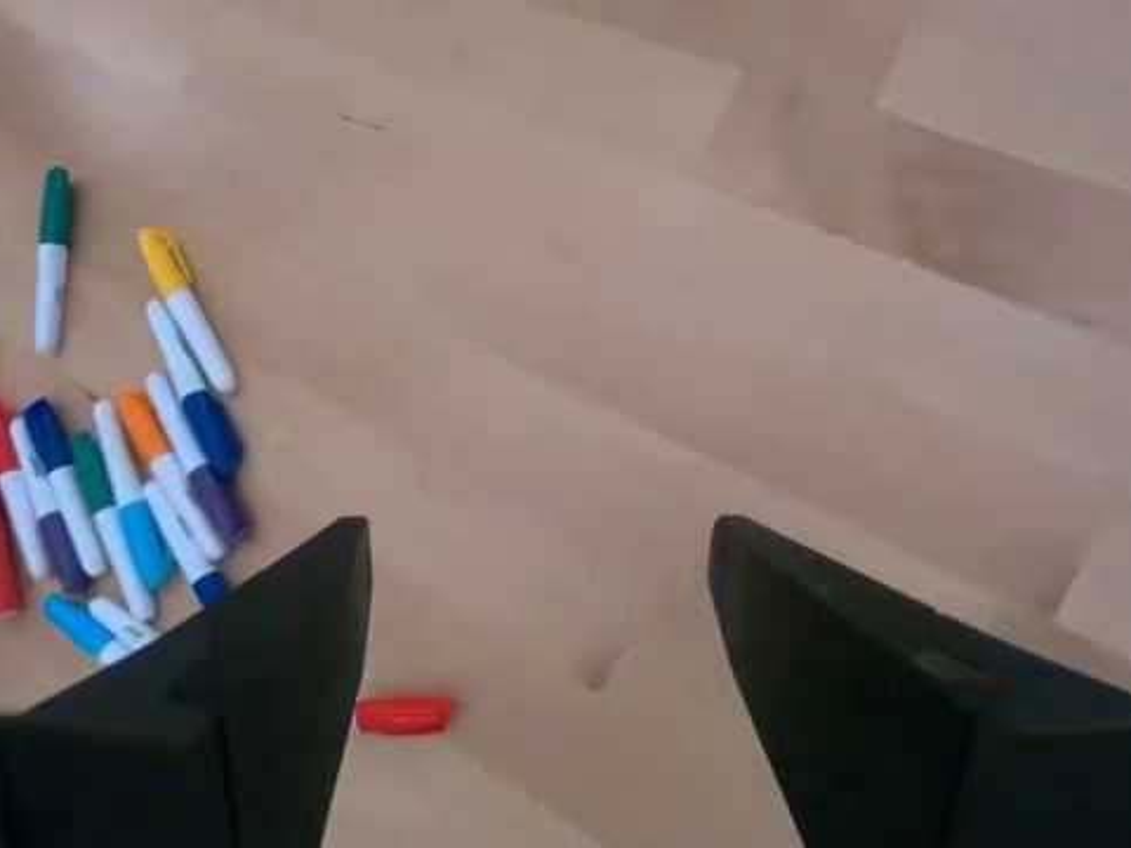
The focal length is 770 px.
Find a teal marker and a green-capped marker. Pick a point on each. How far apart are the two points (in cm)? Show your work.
Teal marker: pixel (55, 227), depth ≈ 35.6 cm
Green-capped marker: pixel (93, 479), depth ≈ 33.4 cm
Offset across the image ≈ 12.0 cm
Depth offset = 35.6 − 33.4 = 2.2 cm
Straight-line distance = √(offset across the image² + depth offset²) = √(12.0² + 2.2²) = 12.2 cm
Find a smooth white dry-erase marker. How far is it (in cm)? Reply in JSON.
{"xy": [170, 272], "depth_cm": 33.7}
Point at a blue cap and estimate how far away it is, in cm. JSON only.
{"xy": [45, 427], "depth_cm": 34.3}
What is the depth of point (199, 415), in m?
0.322
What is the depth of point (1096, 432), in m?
0.247
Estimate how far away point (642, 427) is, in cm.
28.6
